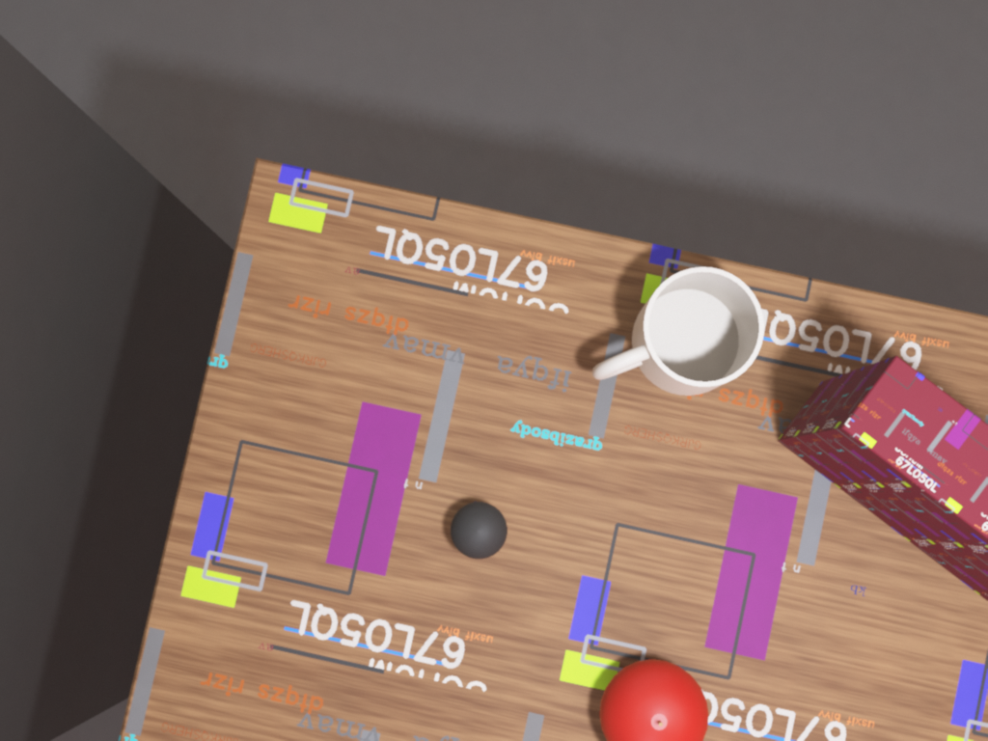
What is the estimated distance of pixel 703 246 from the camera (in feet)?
5.983

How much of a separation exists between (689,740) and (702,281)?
0.308 metres

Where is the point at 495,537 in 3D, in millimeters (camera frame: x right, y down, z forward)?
(1, 114, 1036)

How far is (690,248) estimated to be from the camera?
182.3 cm

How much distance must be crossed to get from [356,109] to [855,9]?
620mm

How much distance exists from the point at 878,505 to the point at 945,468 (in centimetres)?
15.6

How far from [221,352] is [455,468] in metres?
0.187

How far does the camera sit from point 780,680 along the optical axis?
1.062m

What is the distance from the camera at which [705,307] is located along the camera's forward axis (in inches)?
42.51

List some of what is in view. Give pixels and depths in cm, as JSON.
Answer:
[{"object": "ball", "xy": [479, 530], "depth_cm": 103.2}]

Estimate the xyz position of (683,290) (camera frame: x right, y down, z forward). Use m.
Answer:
(0.135, -0.057, 1.081)

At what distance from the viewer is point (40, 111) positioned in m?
1.028

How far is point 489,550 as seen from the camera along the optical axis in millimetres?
1038

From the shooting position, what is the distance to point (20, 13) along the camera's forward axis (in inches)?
72.82

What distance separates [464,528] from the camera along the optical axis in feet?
3.393

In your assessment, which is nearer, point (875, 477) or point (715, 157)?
point (875, 477)

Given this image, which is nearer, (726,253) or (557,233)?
(557,233)

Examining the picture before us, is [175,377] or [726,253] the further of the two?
[726,253]
